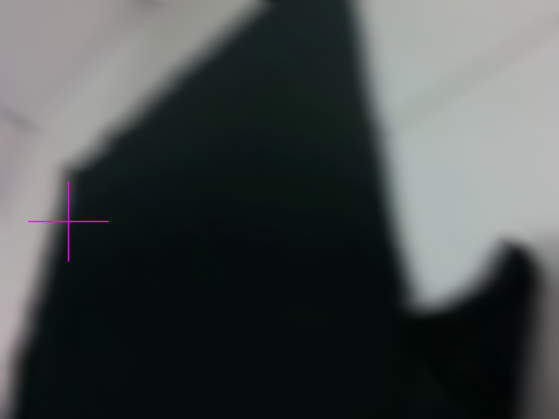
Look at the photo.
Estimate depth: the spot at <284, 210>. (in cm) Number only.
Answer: 40.0
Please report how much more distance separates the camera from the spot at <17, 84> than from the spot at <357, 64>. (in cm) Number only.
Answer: 63.0
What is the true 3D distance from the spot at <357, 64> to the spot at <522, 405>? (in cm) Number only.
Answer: 27.5
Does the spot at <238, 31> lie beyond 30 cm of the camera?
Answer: Yep
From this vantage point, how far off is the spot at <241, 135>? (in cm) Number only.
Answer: 49.5
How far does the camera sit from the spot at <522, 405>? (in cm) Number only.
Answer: 23.8
